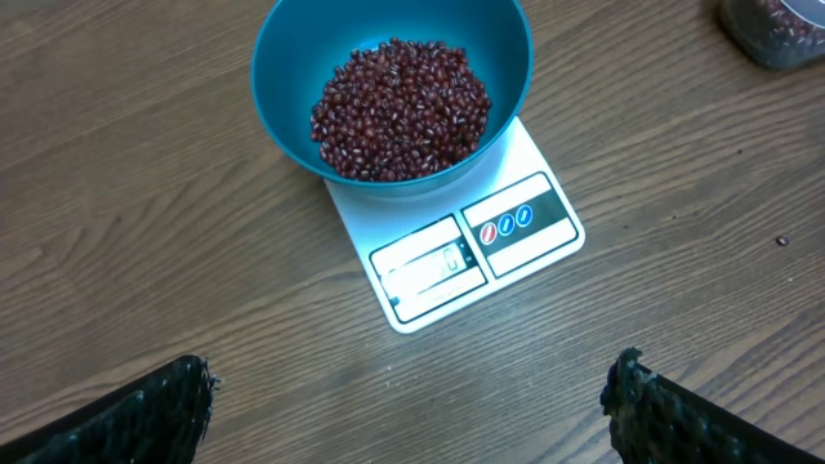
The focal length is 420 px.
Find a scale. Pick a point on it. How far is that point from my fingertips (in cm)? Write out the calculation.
Where the fingertips would meet: at (409, 381), depth ≈ 9.5 cm
Scale: at (451, 242), depth ≈ 29.7 cm
Ahead = object depth − fingertip depth = 29.7 − 9.5 = 20.2 cm
Right of the fingertips ≈ 2.8 cm
Down from the fingertips ≈ -2.7 cm
Straight-line distance = √(ahead² + right² + down²) = √(20.2² + 2.8² + (-2.7)²) = 20.6 cm
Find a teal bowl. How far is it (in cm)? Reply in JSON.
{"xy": [313, 31], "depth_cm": 28.8}
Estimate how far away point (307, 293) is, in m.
0.315
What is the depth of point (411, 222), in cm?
30.1
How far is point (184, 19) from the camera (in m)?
0.401
